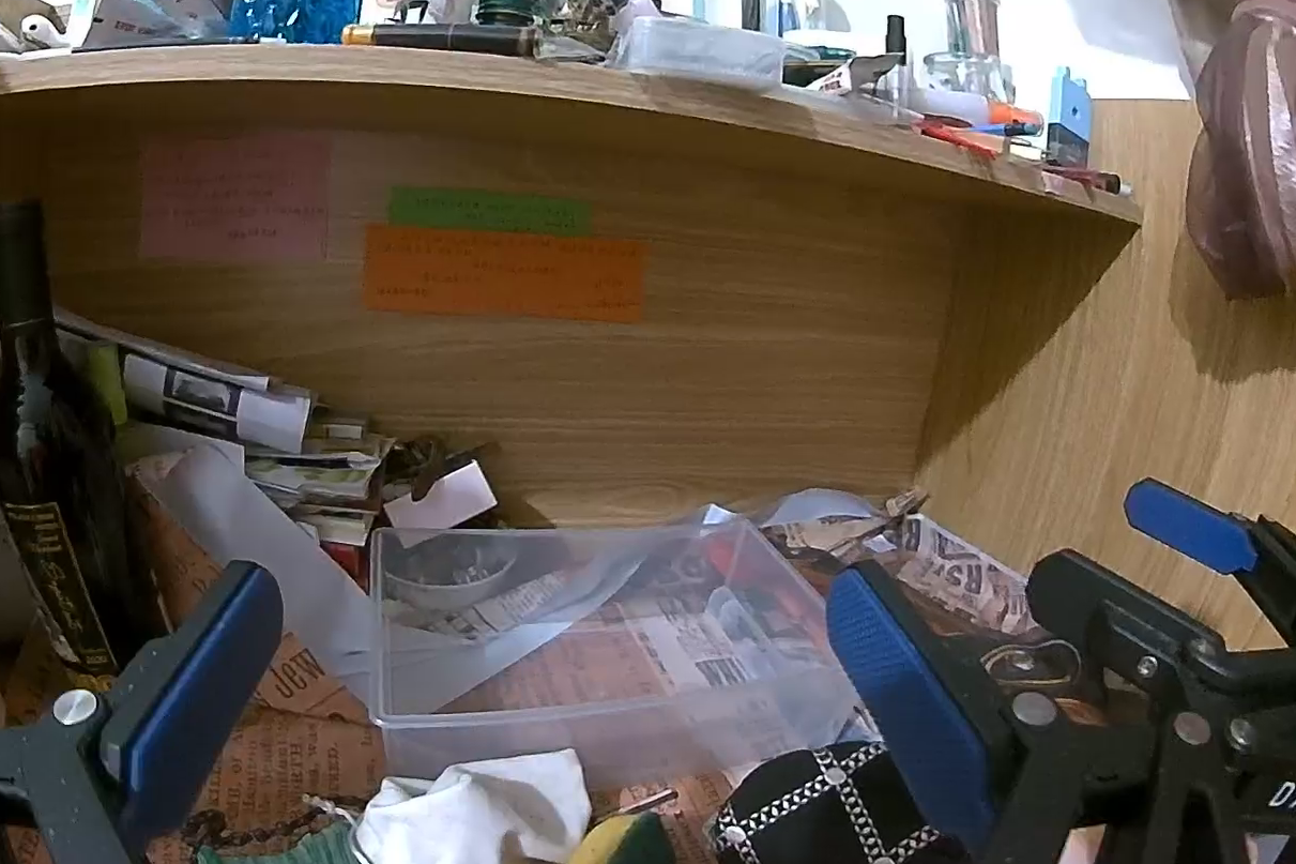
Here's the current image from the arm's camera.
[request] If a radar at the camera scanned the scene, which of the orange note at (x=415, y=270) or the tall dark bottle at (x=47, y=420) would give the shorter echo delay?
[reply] The tall dark bottle
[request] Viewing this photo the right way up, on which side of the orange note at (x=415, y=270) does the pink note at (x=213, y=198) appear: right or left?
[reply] Left
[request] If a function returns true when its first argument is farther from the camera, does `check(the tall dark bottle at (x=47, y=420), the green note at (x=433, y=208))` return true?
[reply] No
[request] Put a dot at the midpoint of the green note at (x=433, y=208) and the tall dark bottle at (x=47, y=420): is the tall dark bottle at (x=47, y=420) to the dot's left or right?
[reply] Left
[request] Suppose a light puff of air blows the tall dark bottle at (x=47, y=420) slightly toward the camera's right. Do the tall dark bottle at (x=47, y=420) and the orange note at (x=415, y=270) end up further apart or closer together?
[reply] Closer together
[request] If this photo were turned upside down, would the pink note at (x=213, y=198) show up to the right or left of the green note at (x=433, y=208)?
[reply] Right
